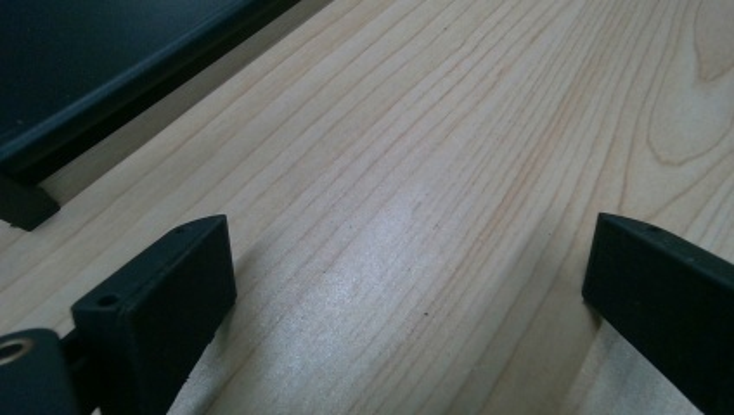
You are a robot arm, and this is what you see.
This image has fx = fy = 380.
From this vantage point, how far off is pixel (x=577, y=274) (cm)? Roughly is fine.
Approximately 12 cm.
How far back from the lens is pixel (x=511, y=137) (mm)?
It's roughly 150 mm from the lens.
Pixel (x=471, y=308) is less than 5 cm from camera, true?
No.
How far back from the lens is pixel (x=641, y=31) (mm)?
About 172 mm from the camera.
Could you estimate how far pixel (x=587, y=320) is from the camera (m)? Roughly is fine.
Close to 0.12 m.
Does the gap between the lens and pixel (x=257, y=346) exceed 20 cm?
No.
